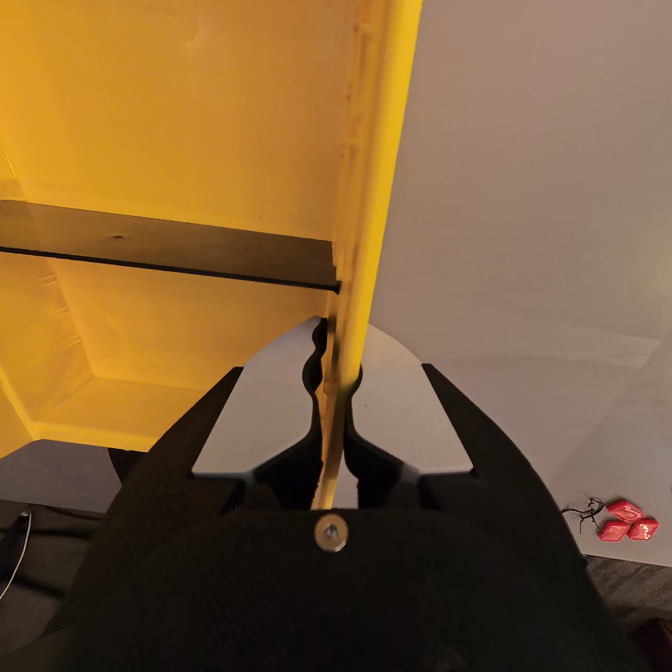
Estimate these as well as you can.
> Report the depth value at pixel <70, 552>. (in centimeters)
The camera is 37.2 cm from pixel <70, 552>.
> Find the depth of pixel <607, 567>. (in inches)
Around 66.8 in.
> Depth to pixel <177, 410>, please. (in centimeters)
20.9 cm, roughly.
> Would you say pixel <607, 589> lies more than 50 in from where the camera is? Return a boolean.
True
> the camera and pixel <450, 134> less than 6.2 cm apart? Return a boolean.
False
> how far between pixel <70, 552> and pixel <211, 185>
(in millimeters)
Approximately 512 mm.
